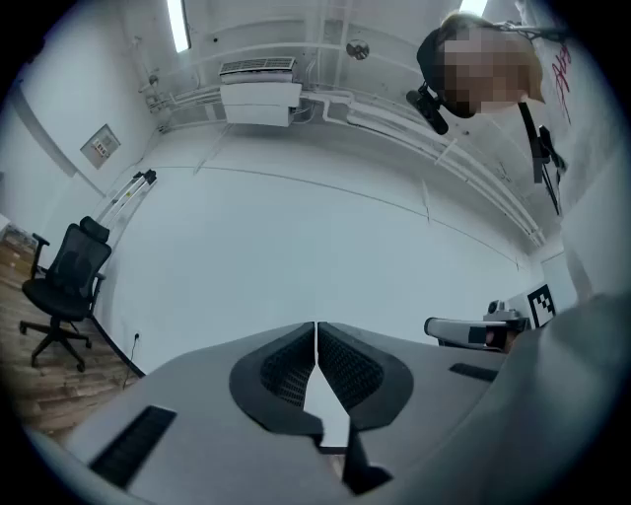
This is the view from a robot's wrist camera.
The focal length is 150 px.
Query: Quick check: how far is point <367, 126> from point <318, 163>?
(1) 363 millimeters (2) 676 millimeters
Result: (2) 676 millimeters
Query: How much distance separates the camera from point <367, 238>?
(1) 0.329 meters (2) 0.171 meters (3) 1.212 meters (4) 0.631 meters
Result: (3) 1.212 meters
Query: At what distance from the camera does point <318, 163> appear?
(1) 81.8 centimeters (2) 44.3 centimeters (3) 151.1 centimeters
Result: (3) 151.1 centimeters
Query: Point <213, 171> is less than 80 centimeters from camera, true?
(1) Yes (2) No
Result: (2) No
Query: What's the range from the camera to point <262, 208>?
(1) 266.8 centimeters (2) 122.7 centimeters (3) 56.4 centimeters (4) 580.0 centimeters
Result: (2) 122.7 centimeters
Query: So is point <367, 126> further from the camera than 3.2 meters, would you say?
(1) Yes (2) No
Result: (2) No
